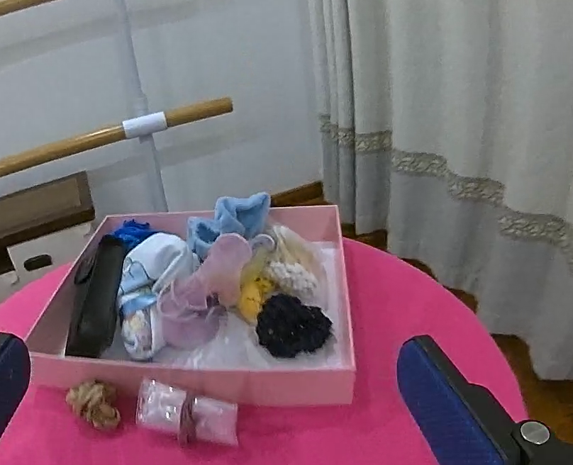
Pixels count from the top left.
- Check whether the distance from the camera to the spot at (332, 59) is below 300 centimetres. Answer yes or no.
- Yes.
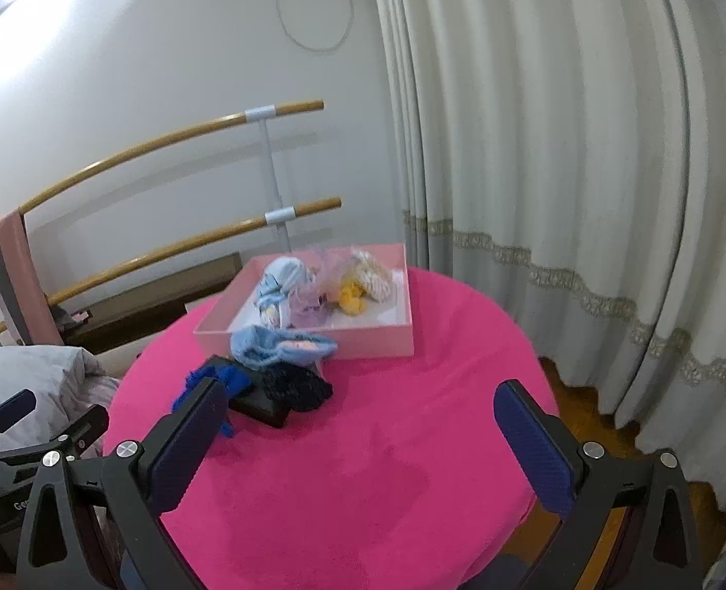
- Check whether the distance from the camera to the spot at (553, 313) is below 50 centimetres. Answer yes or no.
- No.
